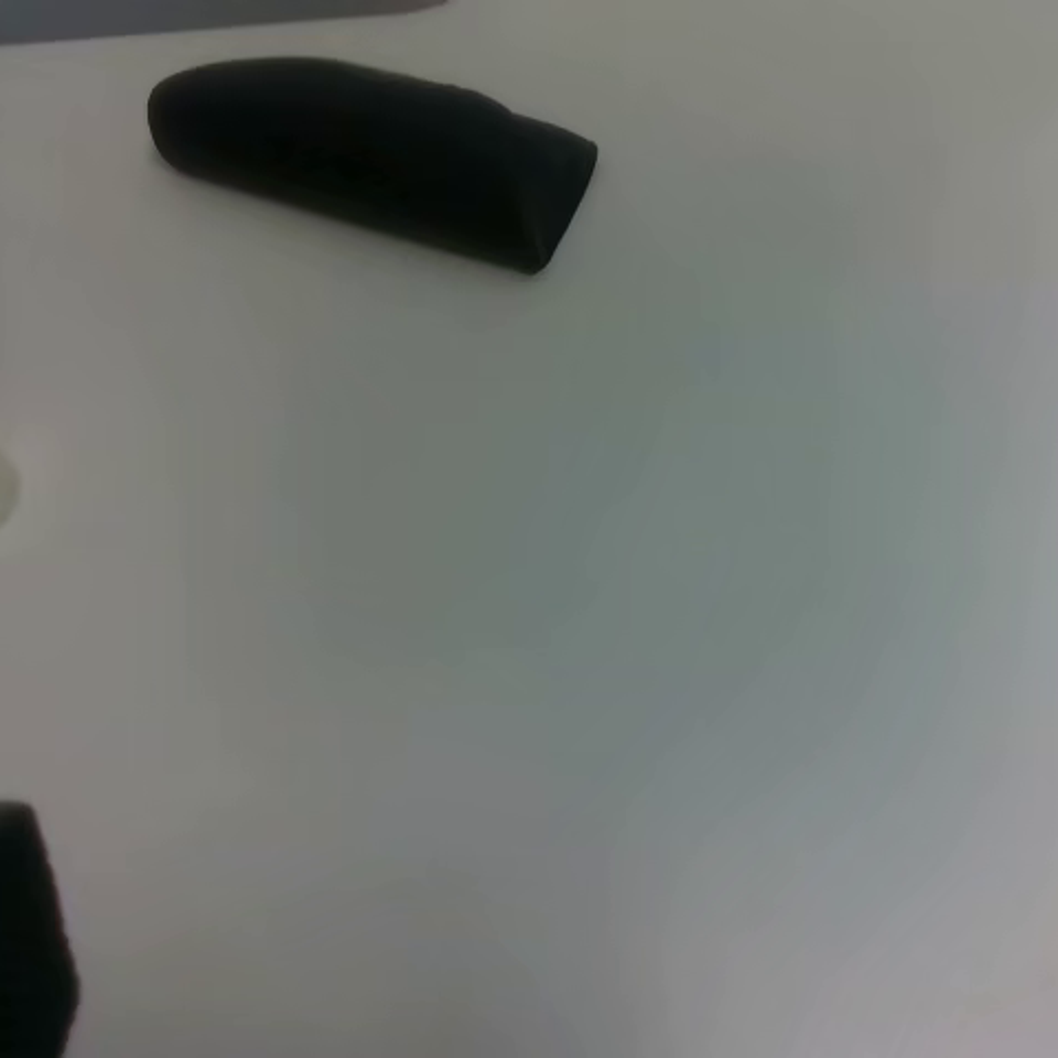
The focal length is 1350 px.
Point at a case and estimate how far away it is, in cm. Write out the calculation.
Location: (373, 157)
Opposite edges: (160, 83), (579, 206)
Span in pixels = √((579 - 160)² + (206 - 83)²) = 437 px
Actual span ≈ 18.4 cm
Distance from the camera = focal length × actual span / span in pixels = 1350 × 18.4 / 437 = 56.8 cm
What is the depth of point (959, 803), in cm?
39.7
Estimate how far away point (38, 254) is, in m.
0.553
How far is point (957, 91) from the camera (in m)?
0.575
